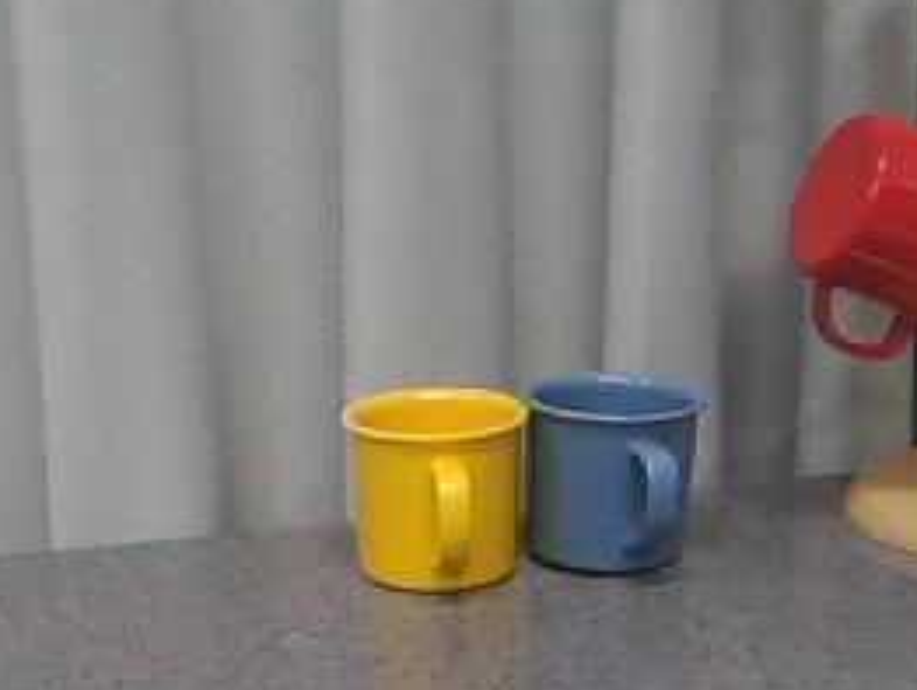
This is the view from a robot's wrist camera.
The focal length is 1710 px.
Straight-line distance, the yellow mug near (435, 450) to the red mug near (911, 215)? Answer: 20.2 centimetres
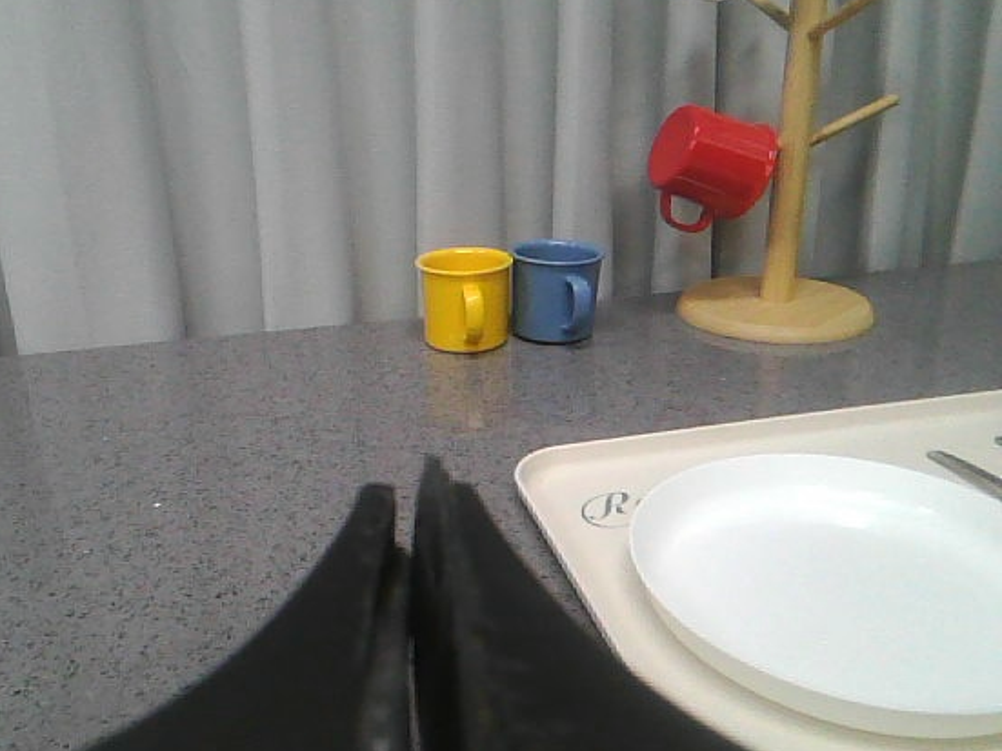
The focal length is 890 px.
Straight-line distance, the yellow mug near (466, 279) to the blue mug near (555, 273)? Answer: 7.0 centimetres
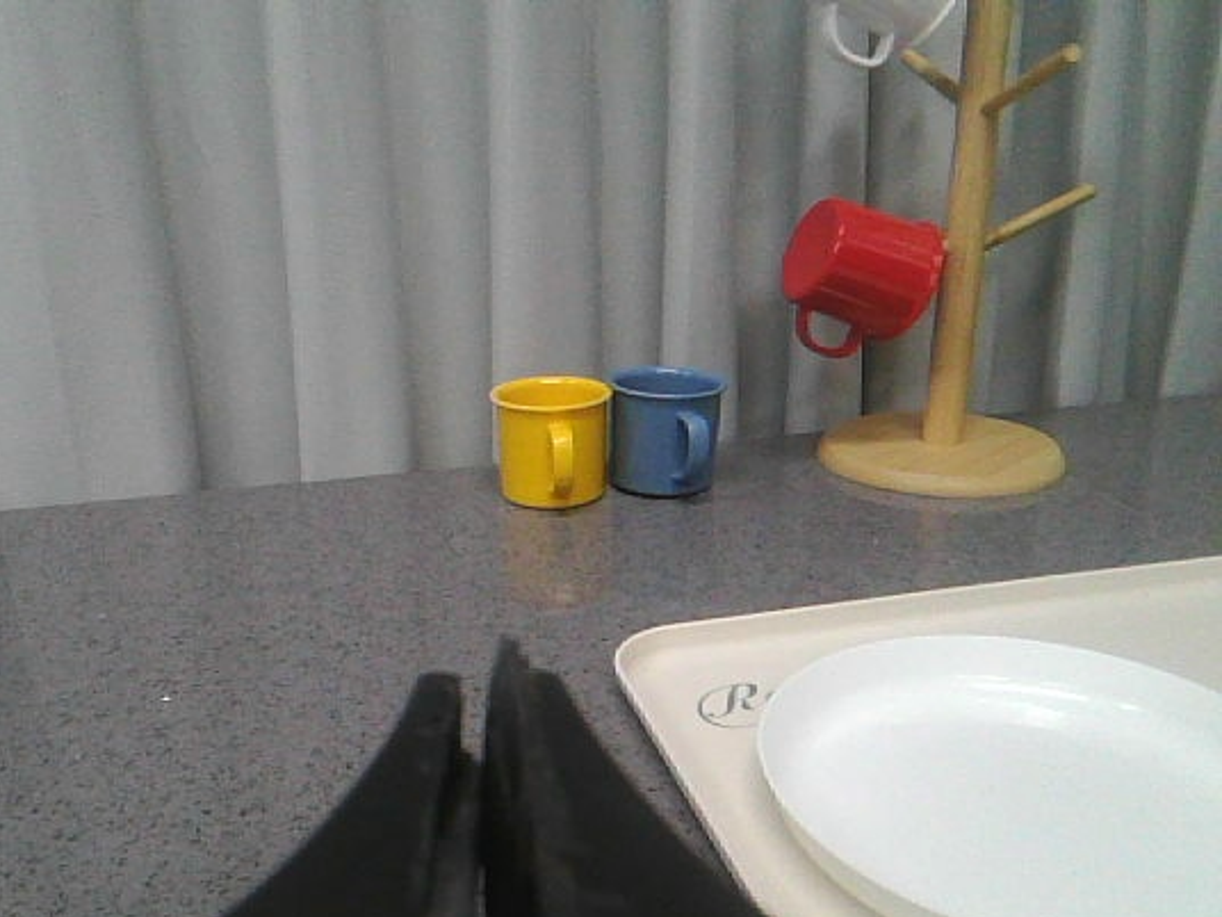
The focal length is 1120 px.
Straight-line distance, the red mug near (860, 263) to the yellow mug near (550, 416)? Answer: 20.2 centimetres
